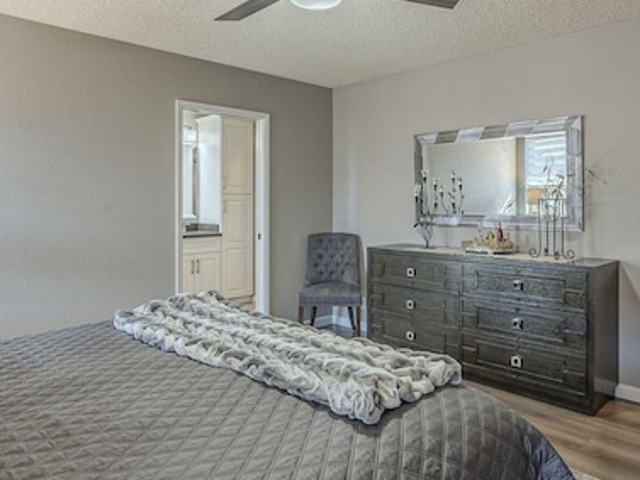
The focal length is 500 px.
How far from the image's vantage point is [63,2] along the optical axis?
3.04 meters

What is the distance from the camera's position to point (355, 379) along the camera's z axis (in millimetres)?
1568

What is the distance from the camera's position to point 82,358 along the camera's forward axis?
2.06 meters

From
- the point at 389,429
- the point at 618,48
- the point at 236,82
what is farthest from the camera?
the point at 236,82

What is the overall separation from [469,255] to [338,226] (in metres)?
1.90

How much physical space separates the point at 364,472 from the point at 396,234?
363 cm

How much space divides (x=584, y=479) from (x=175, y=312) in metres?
2.08

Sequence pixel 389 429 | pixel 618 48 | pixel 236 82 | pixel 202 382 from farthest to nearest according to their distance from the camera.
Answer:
pixel 236 82 → pixel 618 48 → pixel 202 382 → pixel 389 429

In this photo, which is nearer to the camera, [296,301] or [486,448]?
[486,448]

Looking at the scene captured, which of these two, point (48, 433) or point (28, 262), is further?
point (28, 262)

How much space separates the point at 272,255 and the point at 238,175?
1.56 m

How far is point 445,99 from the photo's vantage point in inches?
167

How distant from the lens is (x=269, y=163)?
186 inches

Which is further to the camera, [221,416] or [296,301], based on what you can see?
[296,301]

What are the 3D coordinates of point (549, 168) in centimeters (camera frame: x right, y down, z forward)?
(169, -53, 361)

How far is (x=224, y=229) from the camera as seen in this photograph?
5851 mm

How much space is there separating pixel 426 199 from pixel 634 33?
1.97m

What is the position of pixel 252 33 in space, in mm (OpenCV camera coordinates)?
(-478, -1474, 3511)

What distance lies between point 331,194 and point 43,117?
2742 millimetres

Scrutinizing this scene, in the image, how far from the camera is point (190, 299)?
271cm

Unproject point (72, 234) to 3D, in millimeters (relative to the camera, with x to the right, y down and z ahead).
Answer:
(-1753, -46, 3672)

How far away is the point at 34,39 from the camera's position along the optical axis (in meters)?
3.40

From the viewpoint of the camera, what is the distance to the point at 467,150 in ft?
13.4
